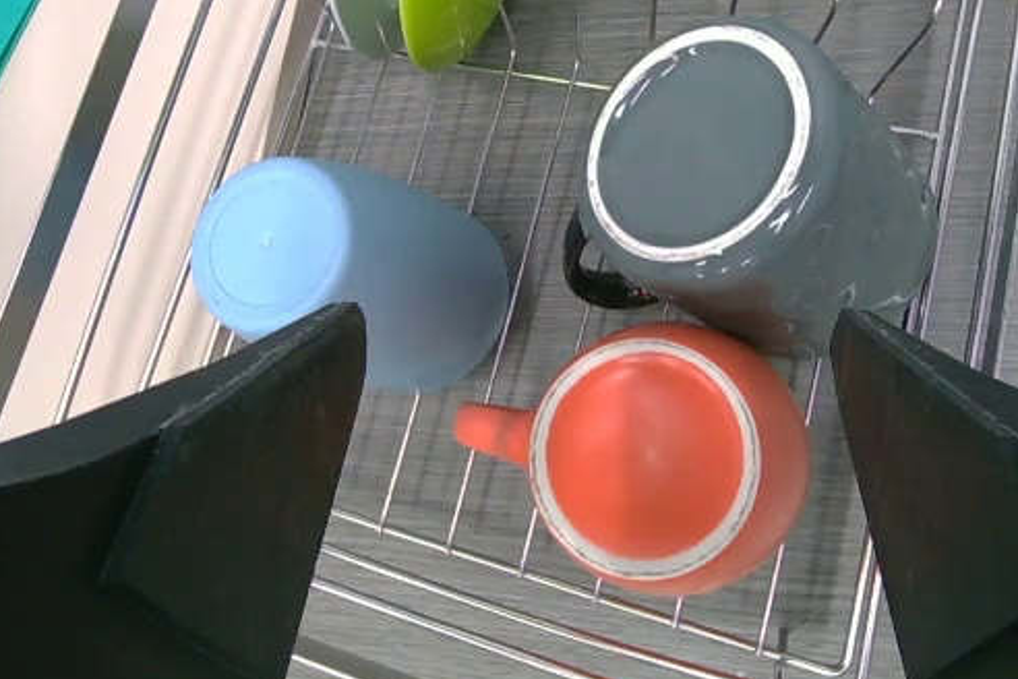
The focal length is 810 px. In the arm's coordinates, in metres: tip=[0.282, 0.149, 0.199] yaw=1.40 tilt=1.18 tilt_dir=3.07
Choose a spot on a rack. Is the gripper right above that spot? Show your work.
Rack: at (437, 551)
Spot straight below the gripper: (649, 361)
Offset right in the image ≈ -0.115 m
Offset up in the image ≈ -0.057 m
Image right, in the arm's axes = (cos(yaw), sin(yaw)) = (cos(1.40), sin(1.40)) = (0.170, 0.985)
Image up, in the arm's axes = (-sin(yaw), cos(yaw)) = (-0.985, 0.170)
Move = offset right × image right + offset up × image up = -0.115 × (0.170, 0.985) + (-0.057) × (-0.985, 0.170) = (0.037, -0.123) m
Target = tip + move = (0.282, 0.149) + (0.037, -0.123) = (0.319, 0.026) m
Distance to move = √(0.037² + (-0.123)²) = 0.128 m
Lined up (within 0.02 m)? 0.128 ≥ 0.02, so no
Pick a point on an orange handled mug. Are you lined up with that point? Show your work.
Orange handled mug: at (663, 448)
Spot straight below the gripper: (649, 361)
Offset right in the image ≈ 0.002 m
Offset up in the image ≈ -0.020 m
Image right, in the arm's axes = (cos(yaw), sin(yaw)) = (cos(1.40), sin(1.40)) = (0.170, 0.985)
Image up, in the arm's axes = (-sin(yaw), cos(yaw)) = (-0.985, 0.170)
Move = offset right × image right + offset up × image up = 0.002 × (0.170, 0.985) + (-0.020) × (-0.985, 0.170) = (0.020, -0.001) m
Target = tip + move = (0.282, 0.149) + (0.020, -0.001) = (0.302, 0.148) m
Distance to move = √(0.020² + (-0.001)²) = 0.02002 m
Lined up (within 0.02 m)? 0.02002 ≥ 0.02, so no
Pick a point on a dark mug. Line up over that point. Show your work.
Dark mug: at (756, 199)
Spot straight below the gripper: (649, 361)
Offset right in the image ≈ 0.027 m
Offset up in the image ≈ 0.044 m
Image right, in the arm's axes = (cos(yaw), sin(yaw)) = (cos(1.40), sin(1.40)) = (0.170, 0.985)
Image up, in the arm's axes = (-sin(yaw), cos(yaw)) = (-0.985, 0.170)
Move = offset right × image right + offset up × image up = 0.027 × (0.170, 0.985) + 0.044 × (-0.985, 0.170) = (-0.039, 0.034) m
Target = tip + move = (0.282, 0.149) + (-0.039, 0.034) = (0.243, 0.183) m
Distance to move = √((-0.039)² + 0.034²) = 0.052 m
Lined up already (within 0.02 m)? 0.052 ≥ 0.02, so no
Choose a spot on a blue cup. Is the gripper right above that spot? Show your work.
Blue cup: at (301, 234)
Spot straight below the gripper: (649, 361)
Offset right in the image ≈ -0.099 m
Offset up in the image ≈ 0.038 m
Image right, in the arm's axes = (cos(yaw), sin(yaw)) = (cos(1.40), sin(1.40)) = (0.170, 0.985)
Image up, in the arm's axes = (-sin(yaw), cos(yaw)) = (-0.985, 0.170)
Move = offset right × image right + offset up × image up = -0.099 × (0.170, 0.985) + 0.038 × (-0.985, 0.170) = (-0.054, -0.091) m
Target = tip + move = (0.282, 0.149) + (-0.054, -0.091) = (0.228, 0.058) m
Distance to move = √((-0.054)² + (-0.091)²) = 0.106 m
Lined up (within 0.02 m)? 0.106 ≥ 0.02, so no
